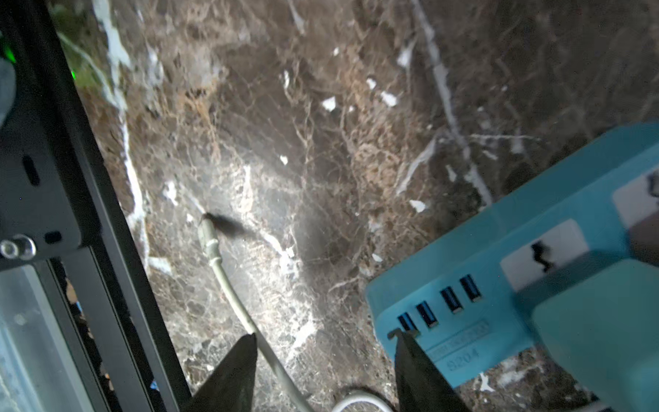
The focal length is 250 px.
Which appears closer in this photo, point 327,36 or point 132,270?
point 327,36

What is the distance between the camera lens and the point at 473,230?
0.123 meters

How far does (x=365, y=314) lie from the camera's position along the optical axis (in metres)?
0.145

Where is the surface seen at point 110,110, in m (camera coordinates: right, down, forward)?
(-0.122, -0.050, 0.133)

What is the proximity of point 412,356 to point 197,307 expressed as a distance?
0.416 ft

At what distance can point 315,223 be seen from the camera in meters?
0.139

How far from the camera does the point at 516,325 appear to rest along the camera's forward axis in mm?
111

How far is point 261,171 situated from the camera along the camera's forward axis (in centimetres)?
13.6

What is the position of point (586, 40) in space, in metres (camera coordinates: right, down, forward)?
(0.124, -0.075, 0.124)

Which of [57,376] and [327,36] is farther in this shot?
[57,376]

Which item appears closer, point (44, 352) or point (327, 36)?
point (327, 36)

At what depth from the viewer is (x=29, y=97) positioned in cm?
12.1

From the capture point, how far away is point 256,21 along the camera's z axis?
125mm

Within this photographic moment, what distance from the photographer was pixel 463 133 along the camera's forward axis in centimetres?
13.1

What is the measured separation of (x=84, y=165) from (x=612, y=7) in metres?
0.282

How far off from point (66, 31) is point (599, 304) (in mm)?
263

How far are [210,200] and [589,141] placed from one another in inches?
7.97

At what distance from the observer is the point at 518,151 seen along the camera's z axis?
0.433 feet

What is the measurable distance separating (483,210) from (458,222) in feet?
0.044

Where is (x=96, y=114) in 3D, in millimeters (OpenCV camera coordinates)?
(-130, -48, 133)

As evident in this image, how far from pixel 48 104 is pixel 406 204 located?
7.84 inches
